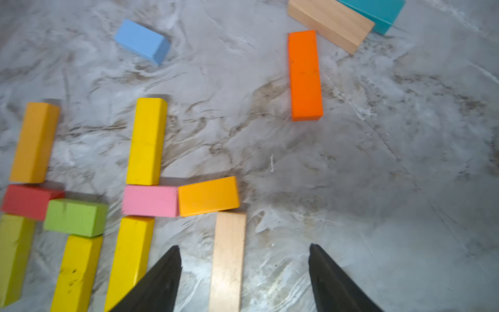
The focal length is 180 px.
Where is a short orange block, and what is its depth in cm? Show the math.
Pixel: (302, 41)
Endpoints: (302, 31), (307, 120)
Size in the image = sqrt((307 - 302)^2 + (120 - 31)^2) = 89 px
Actual size ≈ 9.0 cm
Depth = focal length * actual size / size in the image = 180 * 9.0 / 89 = 18.2 cm
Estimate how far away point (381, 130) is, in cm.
17.8
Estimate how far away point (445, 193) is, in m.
0.165
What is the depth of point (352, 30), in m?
0.181
